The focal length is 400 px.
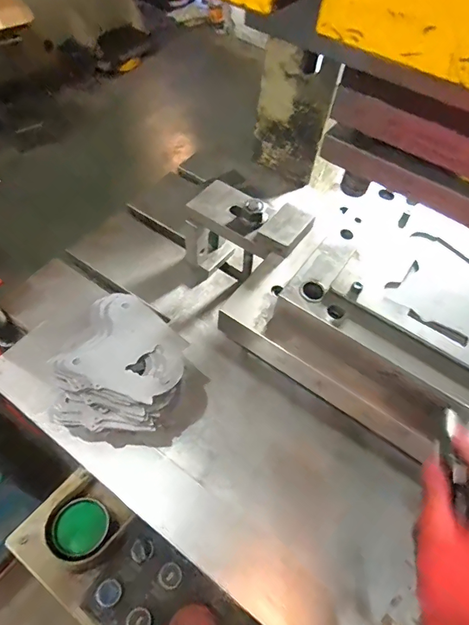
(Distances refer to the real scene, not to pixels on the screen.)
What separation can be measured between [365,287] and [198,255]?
0.313 meters

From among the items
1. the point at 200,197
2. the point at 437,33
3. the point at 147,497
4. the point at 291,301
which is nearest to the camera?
the point at 437,33

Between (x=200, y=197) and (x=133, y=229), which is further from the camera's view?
(x=133, y=229)

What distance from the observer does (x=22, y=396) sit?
1.891 feet

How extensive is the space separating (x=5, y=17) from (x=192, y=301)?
1.808 metres

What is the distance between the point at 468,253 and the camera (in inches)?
20.37

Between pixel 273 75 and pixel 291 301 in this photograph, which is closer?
pixel 291 301

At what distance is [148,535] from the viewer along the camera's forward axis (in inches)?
21.77

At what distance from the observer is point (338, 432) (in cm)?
59.9

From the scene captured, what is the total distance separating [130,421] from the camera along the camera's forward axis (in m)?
0.492

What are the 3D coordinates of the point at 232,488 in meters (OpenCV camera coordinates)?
(-0.003, 0.234, 0.539)

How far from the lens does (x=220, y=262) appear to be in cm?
72.9

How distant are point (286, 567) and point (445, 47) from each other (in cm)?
53.7

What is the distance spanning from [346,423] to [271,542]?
199 mm

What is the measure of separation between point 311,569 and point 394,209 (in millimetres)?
480

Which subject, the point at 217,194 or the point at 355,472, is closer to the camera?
the point at 355,472

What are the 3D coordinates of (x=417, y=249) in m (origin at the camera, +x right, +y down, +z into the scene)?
(0.233, -0.081, 0.515)

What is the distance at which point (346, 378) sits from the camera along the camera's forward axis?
18.41 inches

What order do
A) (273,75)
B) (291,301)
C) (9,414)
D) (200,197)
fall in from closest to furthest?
(291,301), (200,197), (273,75), (9,414)

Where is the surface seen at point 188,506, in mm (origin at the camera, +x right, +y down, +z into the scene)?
(-60, 254, 528)

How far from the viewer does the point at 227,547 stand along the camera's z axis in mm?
506

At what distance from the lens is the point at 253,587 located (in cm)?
48.4

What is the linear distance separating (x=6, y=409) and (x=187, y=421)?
0.866 m
